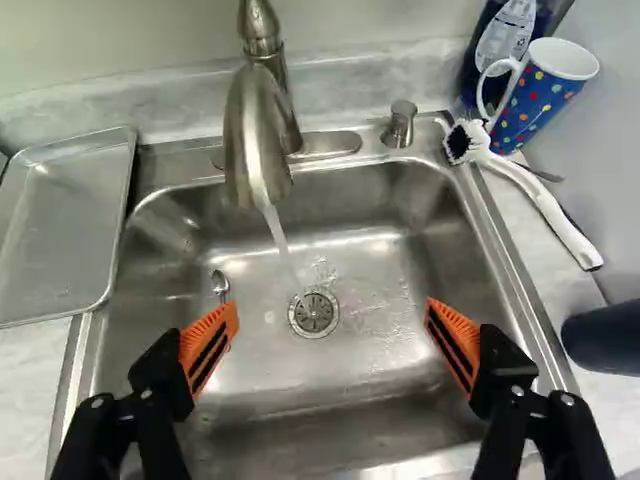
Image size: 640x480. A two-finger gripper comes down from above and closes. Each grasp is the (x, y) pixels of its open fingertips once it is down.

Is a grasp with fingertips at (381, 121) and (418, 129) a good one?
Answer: Yes

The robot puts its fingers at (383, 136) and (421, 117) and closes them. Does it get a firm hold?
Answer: Yes

